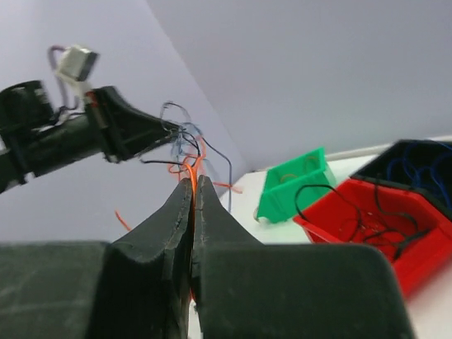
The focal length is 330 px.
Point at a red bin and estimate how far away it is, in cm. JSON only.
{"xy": [346, 215], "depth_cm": 51.2}
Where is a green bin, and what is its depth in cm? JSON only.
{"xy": [284, 174], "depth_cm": 76.3}
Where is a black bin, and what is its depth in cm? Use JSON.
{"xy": [405, 166], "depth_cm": 52.0}
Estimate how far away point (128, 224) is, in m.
0.88
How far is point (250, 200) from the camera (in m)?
0.88
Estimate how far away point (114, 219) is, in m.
0.86
